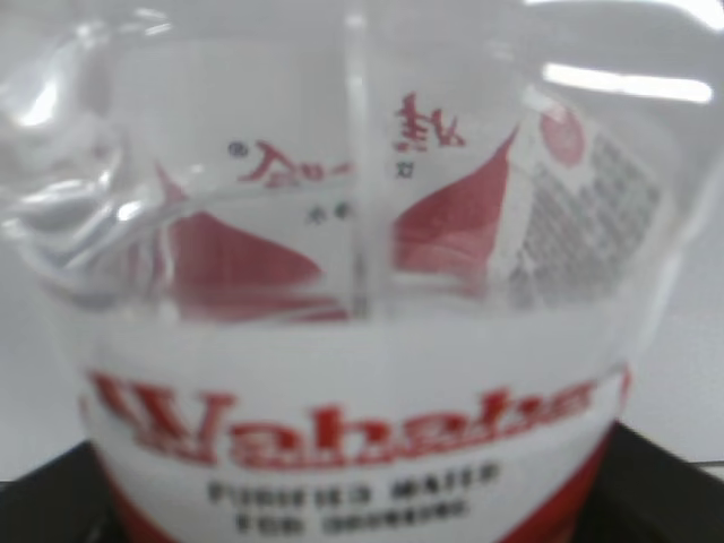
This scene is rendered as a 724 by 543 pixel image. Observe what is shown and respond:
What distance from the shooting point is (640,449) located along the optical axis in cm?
7.5

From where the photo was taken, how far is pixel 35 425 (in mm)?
298

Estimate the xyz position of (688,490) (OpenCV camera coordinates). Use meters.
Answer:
(0.037, 0.028, 0.065)

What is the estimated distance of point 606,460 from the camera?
7.2 centimetres

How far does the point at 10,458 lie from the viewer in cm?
30.0

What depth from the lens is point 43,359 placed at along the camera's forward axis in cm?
29.5

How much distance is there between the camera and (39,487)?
0.066m

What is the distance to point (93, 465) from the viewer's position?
7.2 cm

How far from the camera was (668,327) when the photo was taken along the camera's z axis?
0.266m

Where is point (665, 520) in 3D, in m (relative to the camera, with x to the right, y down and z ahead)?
(0.031, 0.028, 0.058)

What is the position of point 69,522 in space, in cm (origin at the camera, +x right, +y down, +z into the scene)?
(-3.1, 2.9, 5.9)

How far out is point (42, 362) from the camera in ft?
0.968
